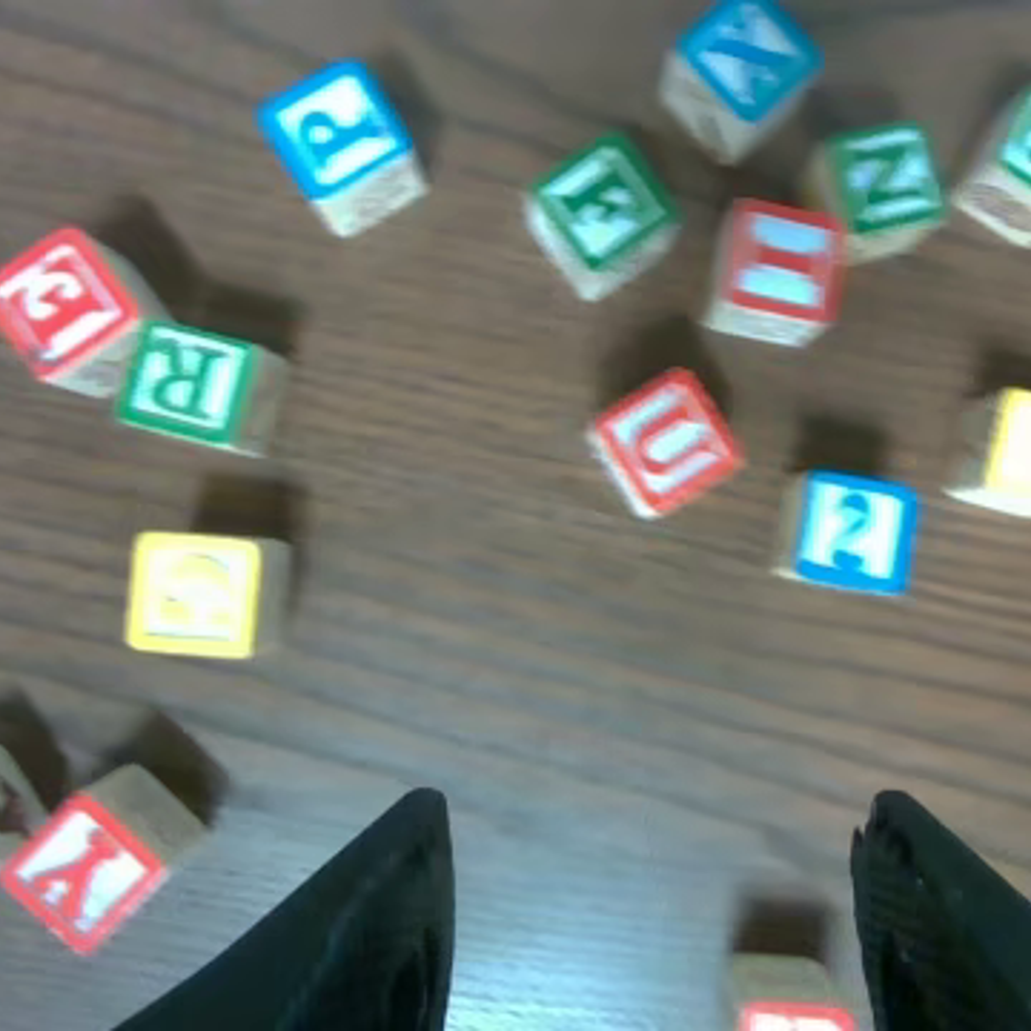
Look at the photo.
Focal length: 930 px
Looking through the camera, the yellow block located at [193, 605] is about 23.6 centimetres away.
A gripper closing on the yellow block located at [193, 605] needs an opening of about 3.3 centimetres.
